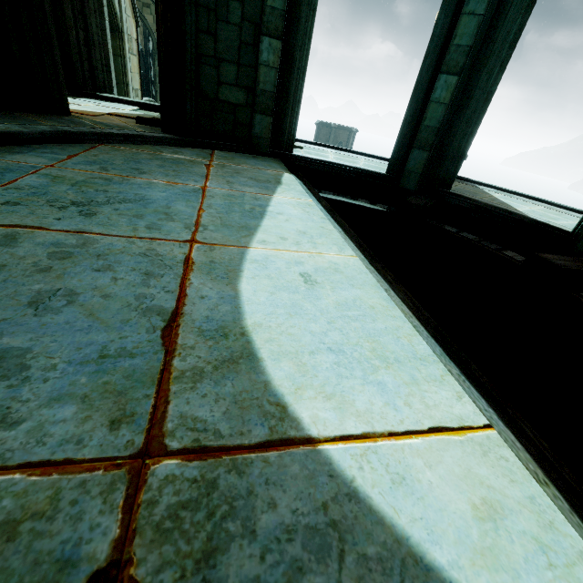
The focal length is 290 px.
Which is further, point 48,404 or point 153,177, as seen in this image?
point 153,177

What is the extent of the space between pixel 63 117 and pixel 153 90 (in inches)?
1536

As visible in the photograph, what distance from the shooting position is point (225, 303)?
5.44ft

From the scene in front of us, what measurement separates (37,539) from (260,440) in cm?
61

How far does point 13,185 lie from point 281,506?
10.8 ft

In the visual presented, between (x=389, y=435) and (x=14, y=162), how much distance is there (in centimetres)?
423

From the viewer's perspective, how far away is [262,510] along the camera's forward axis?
0.85m

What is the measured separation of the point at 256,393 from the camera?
3.91 ft

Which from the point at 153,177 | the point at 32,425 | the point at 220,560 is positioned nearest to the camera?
the point at 220,560

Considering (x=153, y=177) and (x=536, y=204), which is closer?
(x=153, y=177)

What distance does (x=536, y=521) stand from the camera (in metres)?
0.97

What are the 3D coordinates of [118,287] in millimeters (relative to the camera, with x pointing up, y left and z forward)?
(23, 952, 1608)

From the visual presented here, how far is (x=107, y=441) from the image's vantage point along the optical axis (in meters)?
0.94

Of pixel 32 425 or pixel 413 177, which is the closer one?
pixel 32 425

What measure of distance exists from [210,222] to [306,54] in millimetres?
5156

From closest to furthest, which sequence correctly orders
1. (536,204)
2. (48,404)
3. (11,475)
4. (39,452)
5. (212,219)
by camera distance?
(11,475) → (39,452) → (48,404) → (212,219) → (536,204)

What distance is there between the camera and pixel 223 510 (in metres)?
0.84

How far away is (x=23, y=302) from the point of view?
4.53 feet

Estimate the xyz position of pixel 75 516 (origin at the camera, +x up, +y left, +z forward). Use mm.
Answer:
(-593, 571, 770)

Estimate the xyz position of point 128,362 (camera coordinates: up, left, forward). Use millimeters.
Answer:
(-292, 673, 1207)

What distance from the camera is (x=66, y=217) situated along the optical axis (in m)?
2.20

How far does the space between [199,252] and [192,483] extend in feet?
5.06

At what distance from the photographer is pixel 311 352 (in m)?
1.45
